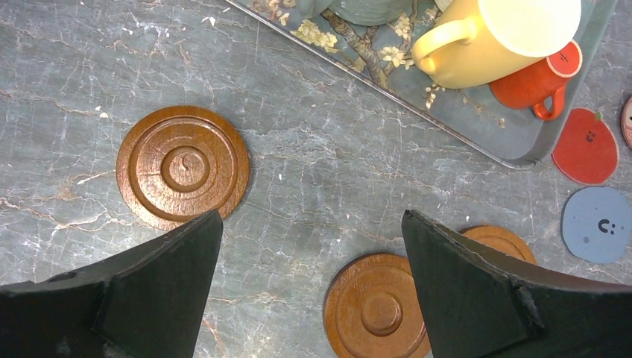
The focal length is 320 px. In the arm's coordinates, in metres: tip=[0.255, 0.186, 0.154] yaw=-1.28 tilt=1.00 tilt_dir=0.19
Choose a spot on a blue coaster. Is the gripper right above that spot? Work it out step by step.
Blue coaster: pixel (598, 210)
Where the gripper would land: (288, 215)
Offset right in the image ≈ 0.332 m
Offset up in the image ≈ 0.004 m
Image right, in the arm's axes = (cos(yaw), sin(yaw)) = (cos(-1.28), sin(-1.28)) = (0.287, -0.958)
Image up, in the arm's axes = (-sin(yaw), cos(yaw)) = (0.958, 0.287)
Move = offset right · image right + offset up · image up = 0.332 · (0.287, -0.958) + 0.004 · (0.958, 0.287) = (0.099, -0.317) m
New position = tip + move = (0.255, 0.186) + (0.099, -0.317) = (0.354, -0.131) m
Distance to move = √(0.099² + (-0.317)²) = 0.332 m
Lined up (within 0.02 m)? 0.332 ≥ 0.02, so no
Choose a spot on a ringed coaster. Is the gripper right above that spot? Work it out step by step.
Ringed coaster: pixel (182, 163)
Where the gripper would land: (288, 215)
Offset right in the image ≈ -0.092 m
Offset up in the image ≈ 0.044 m
Image right, in the arm's axes = (cos(yaw), sin(yaw)) = (cos(-1.28), sin(-1.28)) = (0.287, -0.958)
Image up, in the arm's axes = (-sin(yaw), cos(yaw)) = (0.958, 0.287)
Move = offset right · image right + offset up · image up = -0.092 · (0.287, -0.958) + 0.044 · (0.958, 0.287) = (0.016, 0.101) m
New position = tip + move = (0.255, 0.186) + (0.016, 0.101) = (0.271, 0.287) m
Distance to move = √(0.016² + 0.101²) = 0.102 m
Lined up (within 0.02 m)? 0.102 ≥ 0.02, so no
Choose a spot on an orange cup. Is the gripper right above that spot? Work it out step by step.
Orange cup: pixel (521, 89)
Where the gripper would land: (288, 215)
Offset right in the image ≈ 0.221 m
Offset up in the image ≈ 0.120 m
Image right, in the arm's axes = (cos(yaw), sin(yaw)) = (cos(-1.28), sin(-1.28)) = (0.287, -0.958)
Image up, in the arm's axes = (-sin(yaw), cos(yaw)) = (0.958, 0.287)
Move = offset right · image right + offset up · image up = 0.221 · (0.287, -0.958) + 0.120 · (0.958, 0.287) = (0.178, -0.177) m
New position = tip + move = (0.255, 0.186) + (0.178, -0.177) = (0.433, 0.009) m
Distance to move = √(0.178² + (-0.177)²) = 0.251 m
Lined up (within 0.02 m)? 0.251 ≥ 0.02, so no
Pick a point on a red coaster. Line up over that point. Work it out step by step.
Red coaster: pixel (584, 156)
Where the gripper would land: (288, 215)
Offset right in the image ≈ 0.319 m
Offset up in the image ≈ 0.063 m
Image right, in the arm's axes = (cos(yaw), sin(yaw)) = (cos(-1.28), sin(-1.28)) = (0.287, -0.958)
Image up, in the arm's axes = (-sin(yaw), cos(yaw)) = (0.958, 0.287)
Move = offset right · image right + offset up · image up = 0.319 · (0.287, -0.958) + 0.063 · (0.958, 0.287) = (0.152, -0.288) m
New position = tip + move = (0.255, 0.186) + (0.152, -0.288) = (0.407, -0.102) m
Distance to move = √(0.152² + (-0.288)²) = 0.326 m
Lined up to begin with (within 0.02 m)? 0.326 ≥ 0.02, so no
